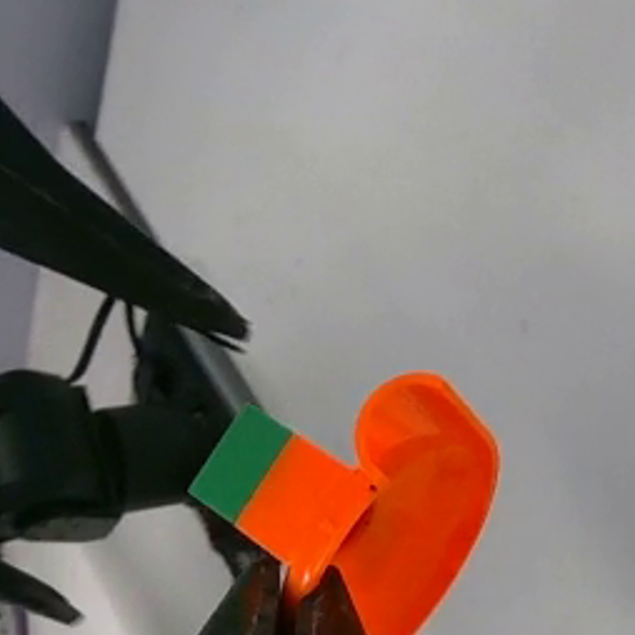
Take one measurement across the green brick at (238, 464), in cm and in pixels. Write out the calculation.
Real size ≈ 1.5 cm
Opposite edges: (211, 506), (269, 419)
Size in pixels = √((269 - 211)² + (506 - 419)²) = 105 px
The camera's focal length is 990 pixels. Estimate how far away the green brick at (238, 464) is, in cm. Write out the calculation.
Distance from the camera = focal length · real size / size in pixels = 990 · 1.5 / 105 = 14.1 cm
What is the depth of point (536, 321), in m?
0.363
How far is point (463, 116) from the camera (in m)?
0.380
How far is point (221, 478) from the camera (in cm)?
13.9
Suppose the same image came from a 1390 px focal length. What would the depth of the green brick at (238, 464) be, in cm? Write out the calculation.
Distance from the camera = focal length · real size / size in pixels = 1390 · 1.5 / 105 = 19.9 cm
